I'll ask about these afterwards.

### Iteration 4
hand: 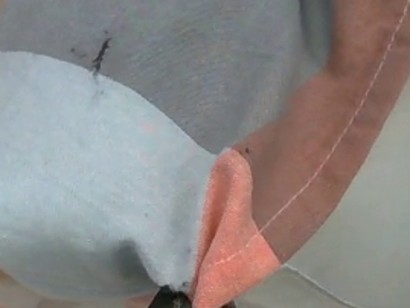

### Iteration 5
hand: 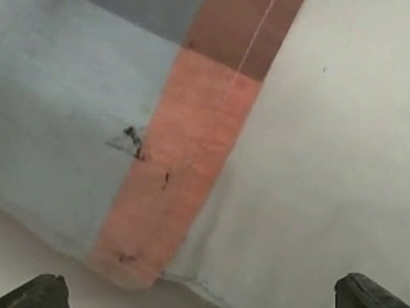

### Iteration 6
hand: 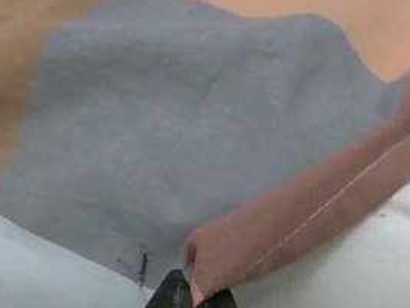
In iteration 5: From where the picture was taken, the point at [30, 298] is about 13 cm away.
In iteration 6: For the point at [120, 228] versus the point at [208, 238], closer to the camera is the point at [208, 238].
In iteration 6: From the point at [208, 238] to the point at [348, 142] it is 6 cm.
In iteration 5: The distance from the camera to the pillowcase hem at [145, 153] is 21 cm.
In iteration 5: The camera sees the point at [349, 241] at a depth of 20 cm.
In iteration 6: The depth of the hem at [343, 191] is 15 cm.
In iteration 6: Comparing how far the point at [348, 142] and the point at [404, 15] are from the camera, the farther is the point at [404, 15].
